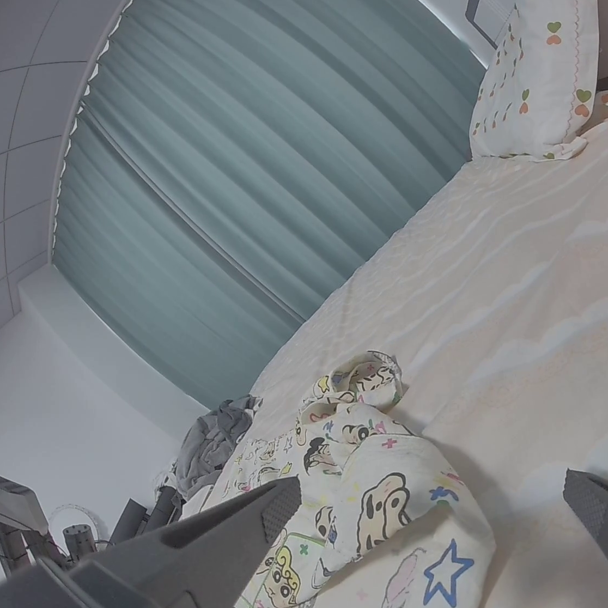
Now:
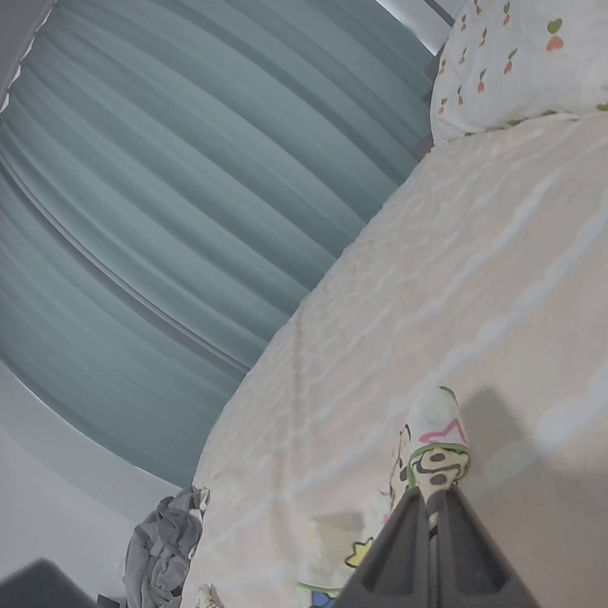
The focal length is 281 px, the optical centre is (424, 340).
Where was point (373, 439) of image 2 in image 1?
[373, 331]
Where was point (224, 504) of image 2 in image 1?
[276, 396]
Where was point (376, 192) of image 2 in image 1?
[428, 184]
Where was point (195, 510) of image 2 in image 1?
[249, 409]
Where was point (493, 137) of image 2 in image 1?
[498, 164]
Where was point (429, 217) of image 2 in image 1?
[440, 221]
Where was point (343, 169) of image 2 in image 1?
[402, 164]
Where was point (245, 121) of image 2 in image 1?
[323, 116]
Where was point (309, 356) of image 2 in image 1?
[354, 303]
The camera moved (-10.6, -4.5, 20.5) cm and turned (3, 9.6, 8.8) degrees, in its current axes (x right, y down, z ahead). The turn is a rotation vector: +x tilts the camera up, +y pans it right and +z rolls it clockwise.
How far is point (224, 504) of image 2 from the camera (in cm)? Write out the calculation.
In image 1: (276, 396)
Lens distortion: too large to triangulate
Depth ~ 39.2 cm
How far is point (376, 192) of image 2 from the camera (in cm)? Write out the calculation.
In image 1: (428, 184)
Lens distortion: too large to triangulate
Depth ~ 110.0 cm
